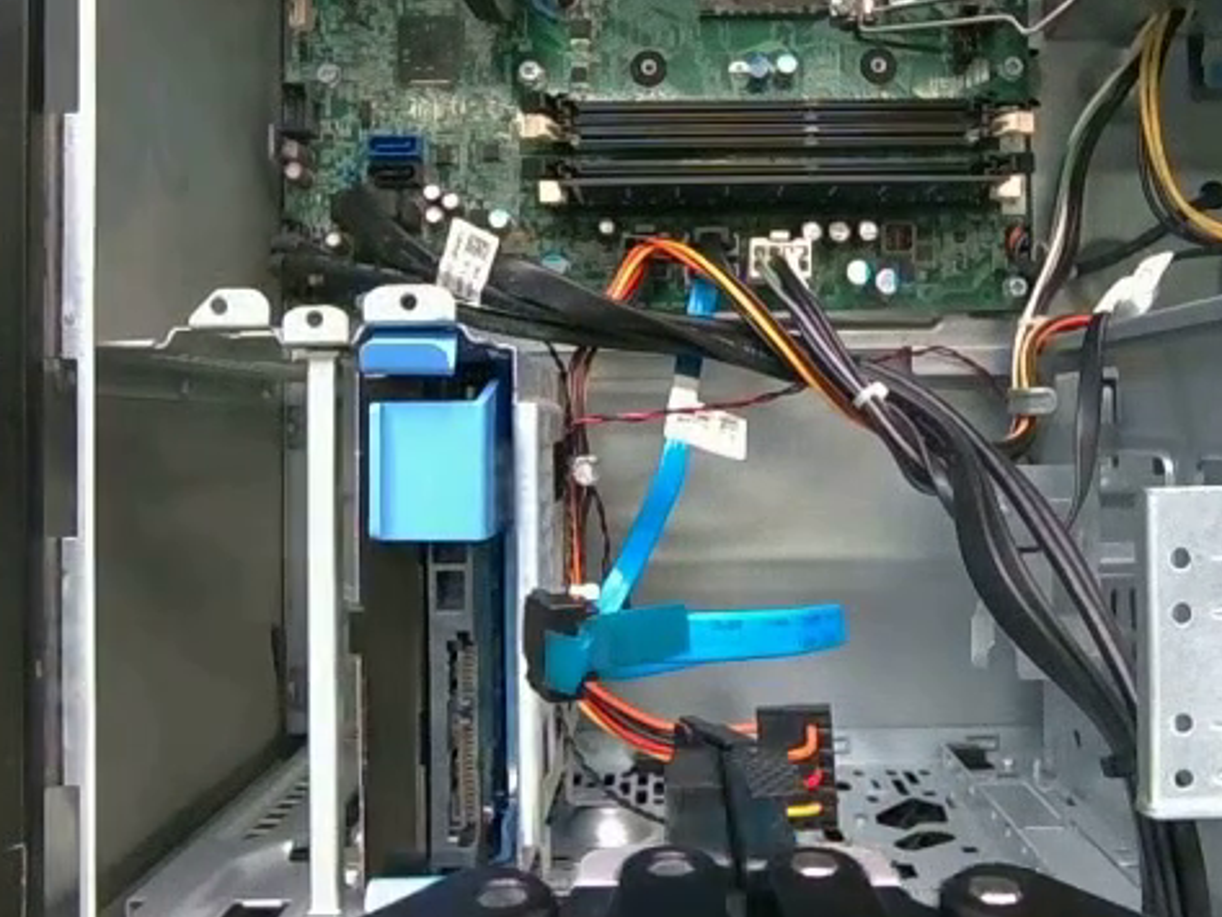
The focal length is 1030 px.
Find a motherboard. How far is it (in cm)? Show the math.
Pixel: (603, 11)
Opposite edges: (289, 21), (1030, 44)
Size in the image = sqrt((1030 - 289)**2 + (44 - 21)**2) = 741 px
True size ~ 24.1 cm
Depth = focal length * true size / size in the image = 1030 * 24.1 / 741 = 33.5 cm
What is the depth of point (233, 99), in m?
0.295
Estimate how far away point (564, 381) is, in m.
0.282
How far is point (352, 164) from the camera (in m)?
0.334
